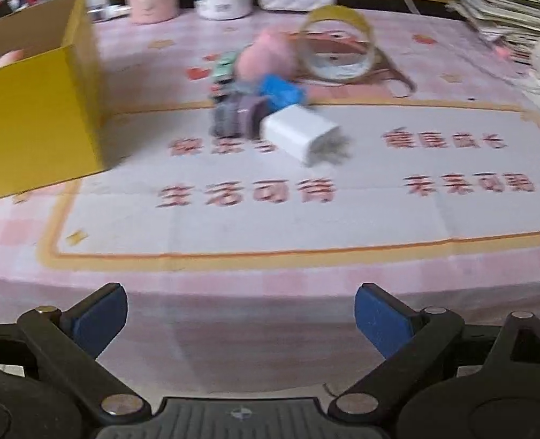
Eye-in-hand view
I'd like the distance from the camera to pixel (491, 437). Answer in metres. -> Its depth is about 0.047 metres.
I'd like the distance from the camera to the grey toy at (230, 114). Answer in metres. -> Its depth is about 0.328 metres.
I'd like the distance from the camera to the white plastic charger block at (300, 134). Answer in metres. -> Its depth is about 0.312 metres.
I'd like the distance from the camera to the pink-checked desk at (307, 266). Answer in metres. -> Its depth is about 0.257 metres.
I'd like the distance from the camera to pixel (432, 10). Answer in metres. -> Its depth is about 0.662 metres.
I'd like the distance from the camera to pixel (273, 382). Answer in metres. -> Its depth is about 0.297 metres.
